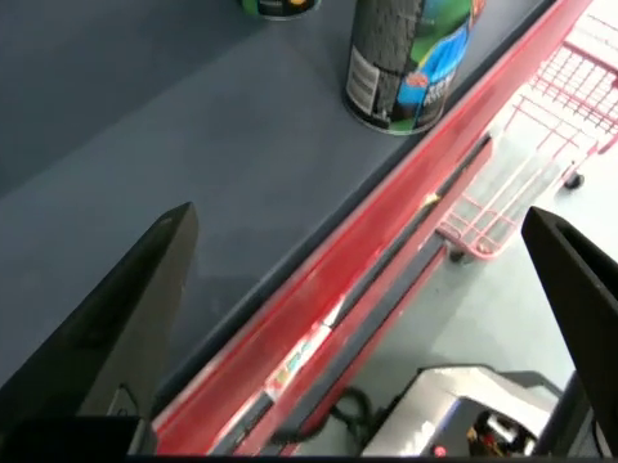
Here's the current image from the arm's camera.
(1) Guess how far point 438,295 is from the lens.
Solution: I'd say 49.4 in.
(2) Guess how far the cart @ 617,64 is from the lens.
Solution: I'd say 26.0 in.
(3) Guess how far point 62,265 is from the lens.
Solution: I'd say 8.6 in.
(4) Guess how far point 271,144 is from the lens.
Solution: I'd say 10.4 in.
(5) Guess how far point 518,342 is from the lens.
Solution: I'd say 47.7 in.
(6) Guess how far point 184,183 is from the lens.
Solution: I'd say 9.7 in.
